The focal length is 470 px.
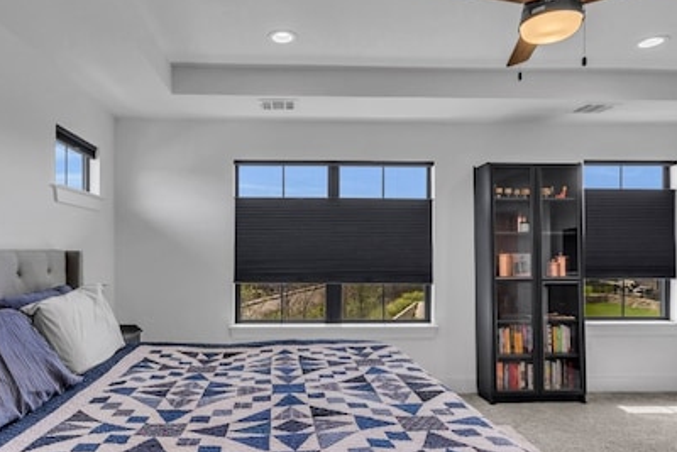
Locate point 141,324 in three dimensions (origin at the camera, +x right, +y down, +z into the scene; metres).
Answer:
(-1.72, 0.86, 3.89)

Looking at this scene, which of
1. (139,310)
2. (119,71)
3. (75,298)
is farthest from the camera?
(139,310)

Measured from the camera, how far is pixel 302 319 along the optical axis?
13.7ft

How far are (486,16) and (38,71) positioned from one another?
2566mm

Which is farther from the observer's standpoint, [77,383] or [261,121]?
[261,121]

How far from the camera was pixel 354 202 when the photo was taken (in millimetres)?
4188

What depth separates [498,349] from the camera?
13.1ft

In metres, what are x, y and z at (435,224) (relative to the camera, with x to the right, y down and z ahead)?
(0.84, 0.00, 4.25)

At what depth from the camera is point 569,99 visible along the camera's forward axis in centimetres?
372

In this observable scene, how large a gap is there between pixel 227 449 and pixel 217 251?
2822 mm

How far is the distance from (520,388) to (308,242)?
2159 mm

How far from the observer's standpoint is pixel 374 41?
3104 millimetres

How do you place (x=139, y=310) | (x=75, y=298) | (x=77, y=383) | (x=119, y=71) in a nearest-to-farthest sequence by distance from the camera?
(x=77, y=383) → (x=75, y=298) → (x=119, y=71) → (x=139, y=310)

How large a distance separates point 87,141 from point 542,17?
296cm

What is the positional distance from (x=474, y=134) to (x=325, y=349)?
261 centimetres

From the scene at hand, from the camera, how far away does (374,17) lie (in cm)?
279

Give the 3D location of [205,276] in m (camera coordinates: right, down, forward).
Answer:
(-1.17, 0.45, 3.98)

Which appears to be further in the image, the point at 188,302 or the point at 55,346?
the point at 188,302

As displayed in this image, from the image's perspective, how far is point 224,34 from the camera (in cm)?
294

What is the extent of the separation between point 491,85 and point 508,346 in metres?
2.11

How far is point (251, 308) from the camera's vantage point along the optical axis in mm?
4152

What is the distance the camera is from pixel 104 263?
11.9 feet

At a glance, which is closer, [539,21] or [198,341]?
[539,21]
